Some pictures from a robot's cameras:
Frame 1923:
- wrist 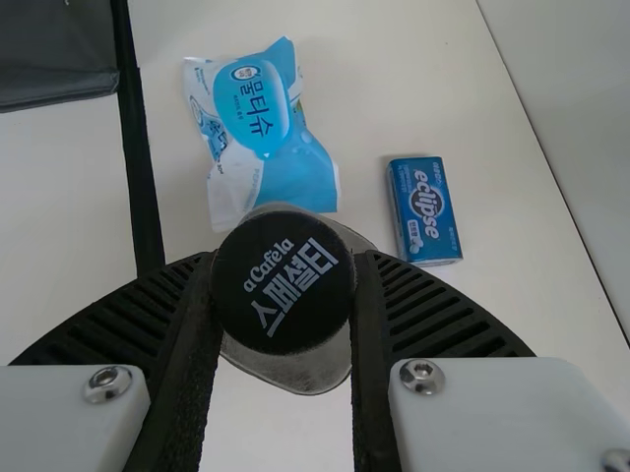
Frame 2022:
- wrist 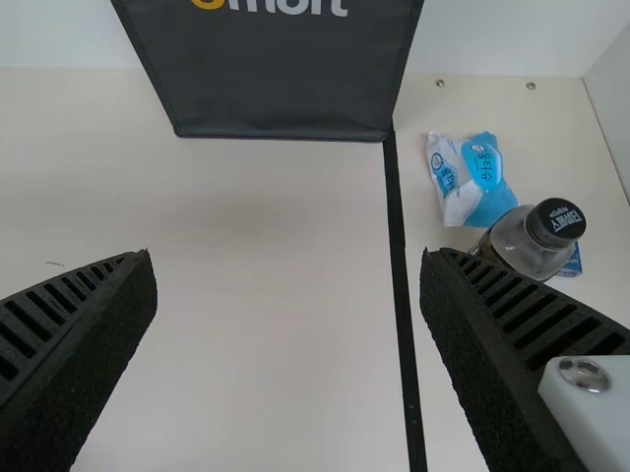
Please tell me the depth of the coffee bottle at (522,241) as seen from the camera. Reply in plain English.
12.8 inches.

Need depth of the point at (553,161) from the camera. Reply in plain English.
Maybe 20.9 inches.

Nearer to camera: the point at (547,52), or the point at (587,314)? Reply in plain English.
Looks like the point at (587,314).

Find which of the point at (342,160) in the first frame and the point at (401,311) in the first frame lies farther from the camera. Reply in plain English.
That's the point at (342,160) in the first frame.

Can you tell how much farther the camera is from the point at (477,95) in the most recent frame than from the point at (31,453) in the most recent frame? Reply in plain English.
It's 20.3 inches farther away.

